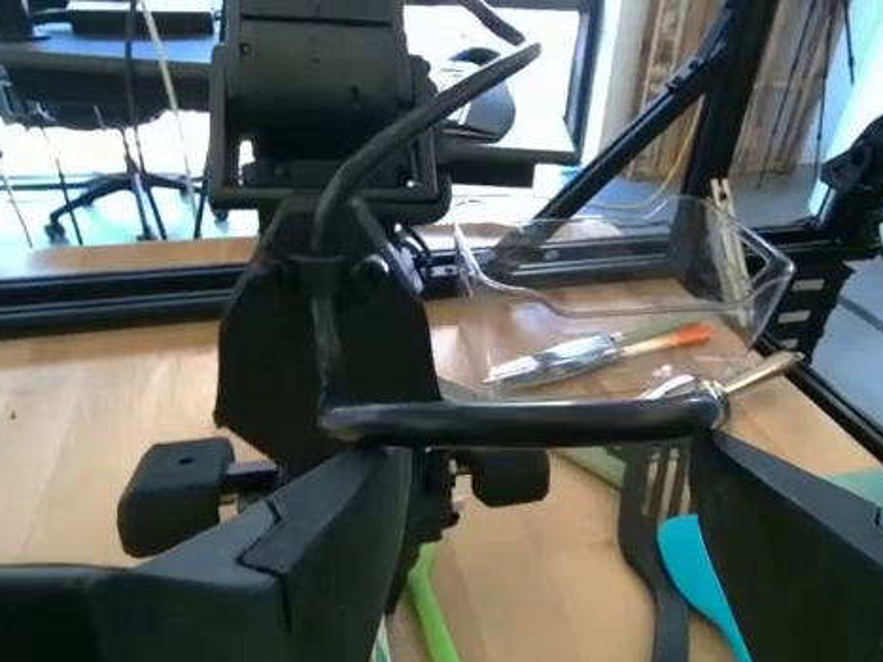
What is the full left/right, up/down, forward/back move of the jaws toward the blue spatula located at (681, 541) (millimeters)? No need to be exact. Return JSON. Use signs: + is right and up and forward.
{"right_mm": 102, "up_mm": -177, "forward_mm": 205}
